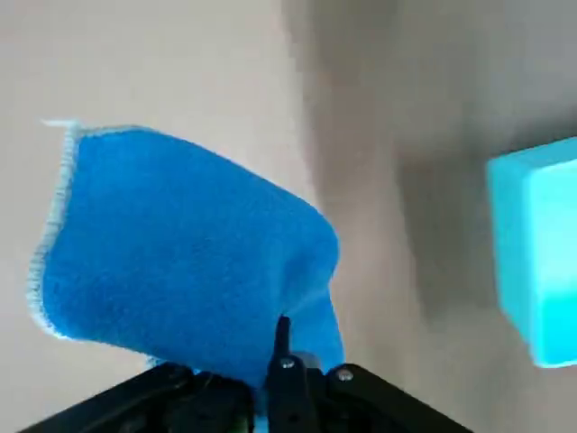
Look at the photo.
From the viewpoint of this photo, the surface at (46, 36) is 15.4 in away.
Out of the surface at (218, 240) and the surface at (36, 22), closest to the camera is the surface at (218, 240).
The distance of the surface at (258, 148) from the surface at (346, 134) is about 4.2 in.
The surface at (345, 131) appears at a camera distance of 16.2 in.
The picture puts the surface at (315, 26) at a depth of 14.8 in.
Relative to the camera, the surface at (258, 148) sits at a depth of 16.7 in.
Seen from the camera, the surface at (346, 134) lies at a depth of 16.3 in.
